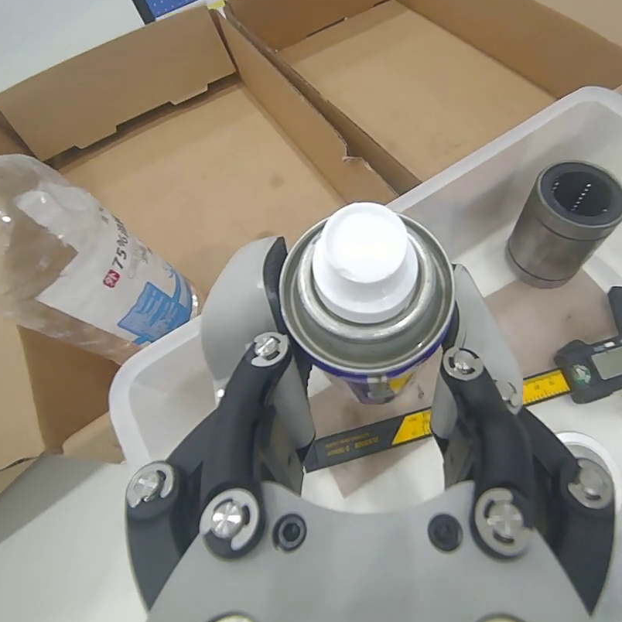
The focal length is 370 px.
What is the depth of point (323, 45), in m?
0.41
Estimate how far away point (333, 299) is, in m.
0.09
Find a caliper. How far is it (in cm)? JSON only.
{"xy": [613, 360], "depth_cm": 21.5}
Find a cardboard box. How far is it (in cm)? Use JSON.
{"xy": [413, 77], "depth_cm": 37.1}
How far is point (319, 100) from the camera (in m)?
0.27
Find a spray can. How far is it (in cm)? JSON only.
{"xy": [359, 268], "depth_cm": 8.6}
